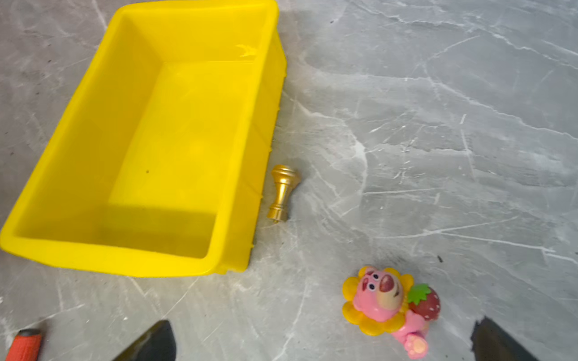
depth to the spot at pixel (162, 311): 28 centimetres
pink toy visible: Yes
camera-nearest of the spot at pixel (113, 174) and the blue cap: Not in frame
